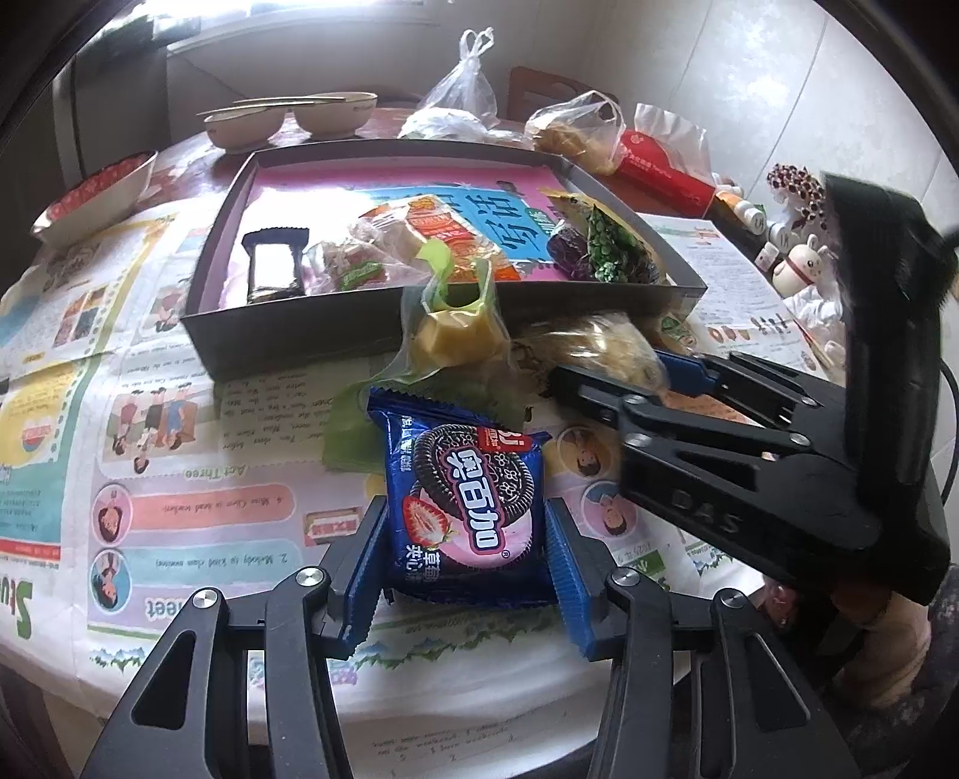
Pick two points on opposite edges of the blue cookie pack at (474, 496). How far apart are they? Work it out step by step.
Physical size ≈ 4.8 cm
Endpoints: (388, 500), (542, 493)
Apparent size = √((542 - 388)² + (500 - 493)²) = 154 px
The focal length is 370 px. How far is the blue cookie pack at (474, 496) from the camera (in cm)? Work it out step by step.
Depth = focal length · physical size / apparent size = 370 · 4.8 / 154 = 11.5 cm
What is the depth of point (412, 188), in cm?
25.7
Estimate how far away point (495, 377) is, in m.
0.140
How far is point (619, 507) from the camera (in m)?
0.148
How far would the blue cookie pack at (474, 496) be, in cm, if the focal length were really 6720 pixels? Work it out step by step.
Depth = focal length · physical size / apparent size = 6720 · 4.8 / 154 = 209.5 cm
